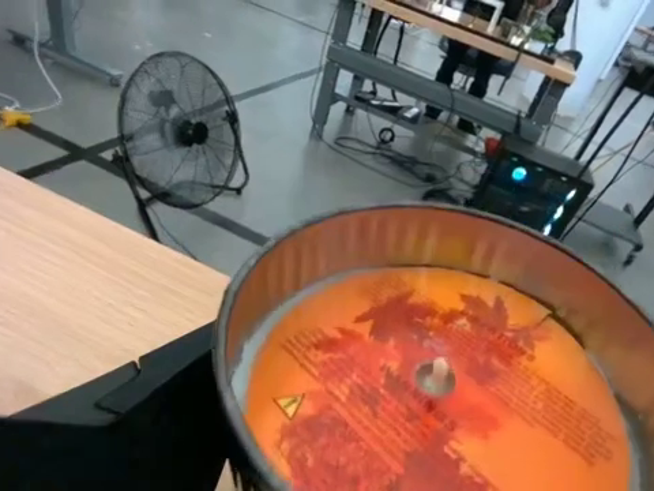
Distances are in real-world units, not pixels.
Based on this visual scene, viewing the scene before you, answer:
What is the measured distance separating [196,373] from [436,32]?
236.0 cm

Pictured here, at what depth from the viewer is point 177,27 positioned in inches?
142.42

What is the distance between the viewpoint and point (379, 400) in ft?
0.278

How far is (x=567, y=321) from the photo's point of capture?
9.7 centimetres

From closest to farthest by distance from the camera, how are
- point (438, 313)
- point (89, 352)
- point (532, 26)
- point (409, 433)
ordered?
1. point (409, 433)
2. point (438, 313)
3. point (89, 352)
4. point (532, 26)

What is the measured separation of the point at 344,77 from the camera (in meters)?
2.787

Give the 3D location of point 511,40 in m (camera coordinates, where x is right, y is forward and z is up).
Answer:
(0.916, 2.093, 1.017)

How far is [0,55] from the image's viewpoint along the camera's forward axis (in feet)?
8.321

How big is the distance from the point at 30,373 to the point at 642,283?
2828mm

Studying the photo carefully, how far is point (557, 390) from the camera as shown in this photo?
8.6 cm

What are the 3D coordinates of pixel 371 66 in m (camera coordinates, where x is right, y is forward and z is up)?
(0.246, 2.383, 0.975)

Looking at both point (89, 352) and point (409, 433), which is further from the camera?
point (89, 352)

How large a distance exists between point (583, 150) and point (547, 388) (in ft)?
9.709

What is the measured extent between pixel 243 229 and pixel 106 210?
50.7cm

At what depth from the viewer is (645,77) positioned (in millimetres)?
2011

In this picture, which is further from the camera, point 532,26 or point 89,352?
point 532,26

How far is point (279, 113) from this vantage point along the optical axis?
2852mm
